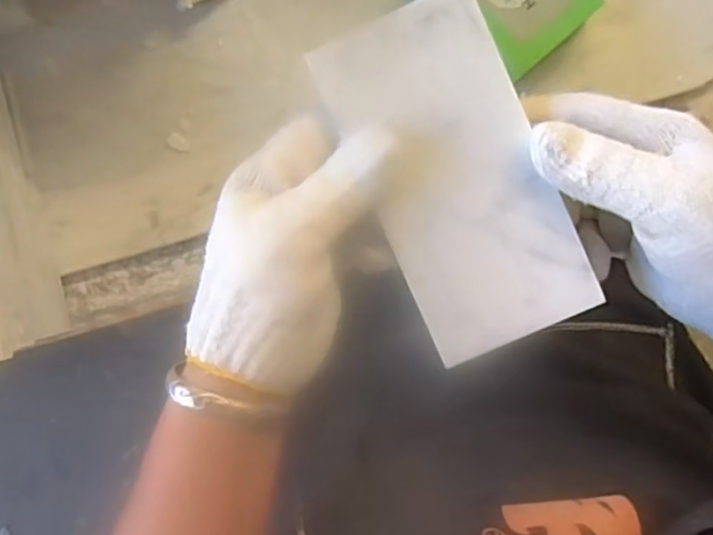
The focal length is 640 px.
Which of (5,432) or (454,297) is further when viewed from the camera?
(5,432)

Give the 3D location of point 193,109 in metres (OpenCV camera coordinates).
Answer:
(-0.095, -0.092, 0.369)

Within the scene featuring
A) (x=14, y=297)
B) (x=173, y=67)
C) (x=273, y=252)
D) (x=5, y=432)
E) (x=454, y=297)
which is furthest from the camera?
(x=5, y=432)

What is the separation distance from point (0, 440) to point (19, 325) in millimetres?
1093

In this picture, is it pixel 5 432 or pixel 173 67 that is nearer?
pixel 173 67

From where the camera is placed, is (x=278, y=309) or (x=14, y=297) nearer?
(x=278, y=309)

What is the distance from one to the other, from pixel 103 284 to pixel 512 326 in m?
0.243

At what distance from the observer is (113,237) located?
1.216ft

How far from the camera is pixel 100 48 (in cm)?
36.8

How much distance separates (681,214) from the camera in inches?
9.94

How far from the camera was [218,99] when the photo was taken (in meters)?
0.370

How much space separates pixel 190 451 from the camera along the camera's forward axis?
280 millimetres

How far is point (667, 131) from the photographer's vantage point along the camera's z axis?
269 millimetres

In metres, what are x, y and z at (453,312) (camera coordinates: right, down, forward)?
(0.043, 0.020, 0.286)

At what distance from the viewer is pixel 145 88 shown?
14.53 inches

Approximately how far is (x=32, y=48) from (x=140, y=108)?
7.2 cm

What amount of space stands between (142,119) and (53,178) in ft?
0.203

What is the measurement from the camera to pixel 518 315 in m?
0.283

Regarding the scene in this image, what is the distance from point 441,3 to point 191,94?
0.546 ft

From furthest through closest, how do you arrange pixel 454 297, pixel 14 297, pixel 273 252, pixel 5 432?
pixel 5 432 > pixel 14 297 > pixel 454 297 > pixel 273 252

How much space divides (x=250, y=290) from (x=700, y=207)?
180 mm

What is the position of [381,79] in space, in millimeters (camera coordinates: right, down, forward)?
(11, -79, 268)

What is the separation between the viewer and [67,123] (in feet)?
1.215
